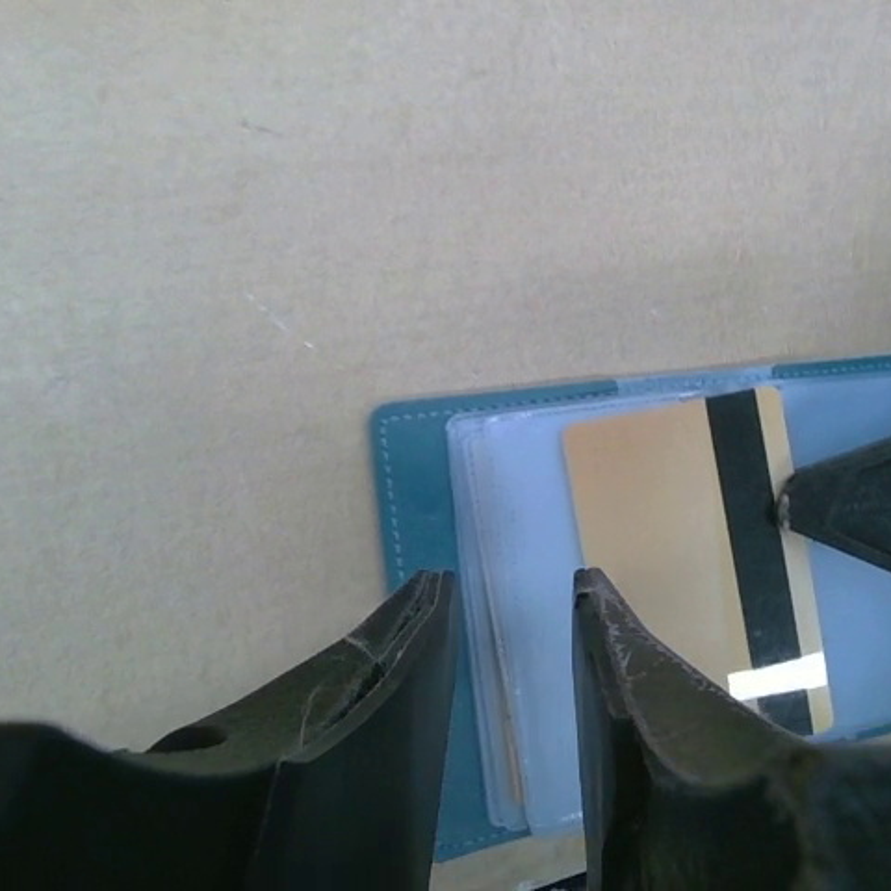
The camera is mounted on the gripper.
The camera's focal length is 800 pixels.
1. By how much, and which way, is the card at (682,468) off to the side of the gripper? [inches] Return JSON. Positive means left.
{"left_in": -1.5}
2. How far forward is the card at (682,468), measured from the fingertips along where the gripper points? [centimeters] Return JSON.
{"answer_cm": 4.7}
